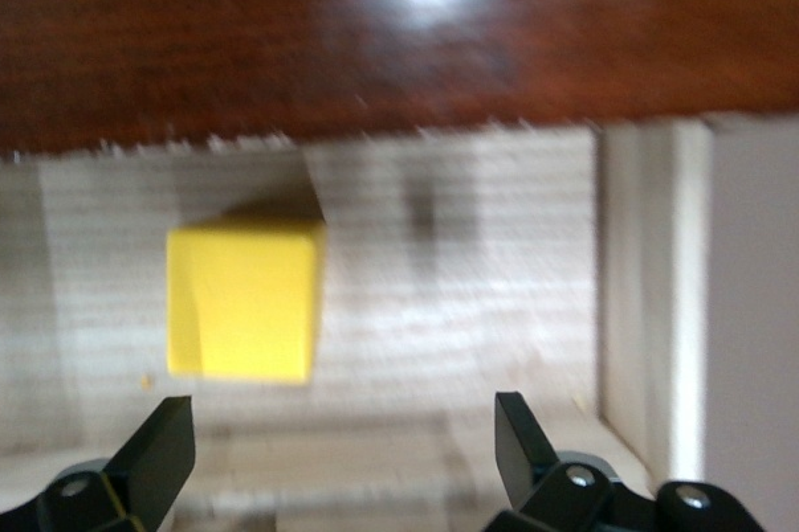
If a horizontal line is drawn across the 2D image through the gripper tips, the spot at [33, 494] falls below it.
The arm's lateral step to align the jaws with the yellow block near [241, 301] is 3.4 centimeters left.
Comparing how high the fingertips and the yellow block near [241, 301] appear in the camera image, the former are lower.
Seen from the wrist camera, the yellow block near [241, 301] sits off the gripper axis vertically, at 3.1 centimeters up.
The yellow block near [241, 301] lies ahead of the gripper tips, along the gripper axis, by 1.0 centimeters.
